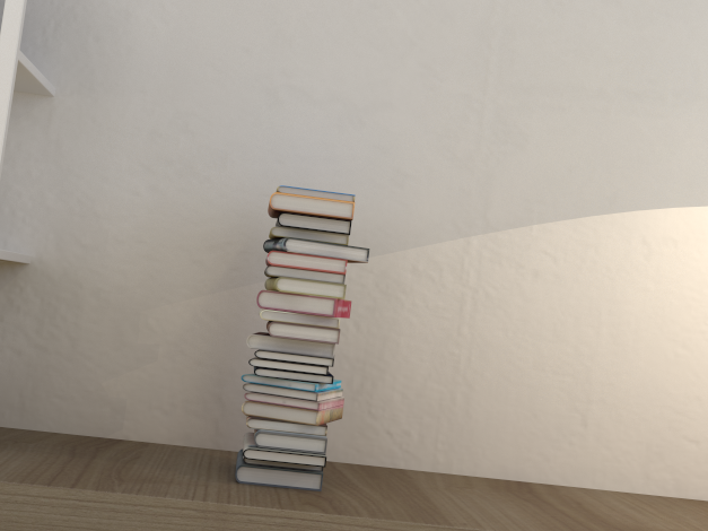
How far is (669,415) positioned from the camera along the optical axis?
2.90 meters

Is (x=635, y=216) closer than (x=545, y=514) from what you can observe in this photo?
No

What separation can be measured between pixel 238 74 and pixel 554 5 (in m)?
0.94

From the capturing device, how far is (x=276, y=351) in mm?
2351

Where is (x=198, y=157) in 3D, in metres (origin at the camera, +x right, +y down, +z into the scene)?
(-0.43, -0.30, 2.78)

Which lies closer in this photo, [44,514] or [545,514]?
[44,514]

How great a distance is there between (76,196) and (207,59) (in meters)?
0.53

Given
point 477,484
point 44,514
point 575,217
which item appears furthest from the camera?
point 575,217

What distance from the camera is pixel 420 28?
286cm

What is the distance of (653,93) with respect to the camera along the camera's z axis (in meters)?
2.93

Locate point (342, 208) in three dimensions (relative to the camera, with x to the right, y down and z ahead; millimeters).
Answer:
(-27, -135, 2367)

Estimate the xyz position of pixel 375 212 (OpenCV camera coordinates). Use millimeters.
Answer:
(61, -149, 2829)

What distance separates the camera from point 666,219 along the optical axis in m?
2.92

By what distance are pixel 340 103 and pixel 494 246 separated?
0.60 m

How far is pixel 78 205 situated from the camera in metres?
2.75

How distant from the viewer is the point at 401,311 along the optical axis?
283 centimetres

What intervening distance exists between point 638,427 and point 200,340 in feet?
4.16

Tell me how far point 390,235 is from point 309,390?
0.64 meters

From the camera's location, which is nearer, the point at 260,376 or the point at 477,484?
the point at 260,376

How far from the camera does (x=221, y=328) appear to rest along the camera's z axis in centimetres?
278

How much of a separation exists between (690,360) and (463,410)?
68 centimetres

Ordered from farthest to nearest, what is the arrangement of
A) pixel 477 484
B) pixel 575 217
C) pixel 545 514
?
1. pixel 575 217
2. pixel 477 484
3. pixel 545 514

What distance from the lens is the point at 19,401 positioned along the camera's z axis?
8.90 feet
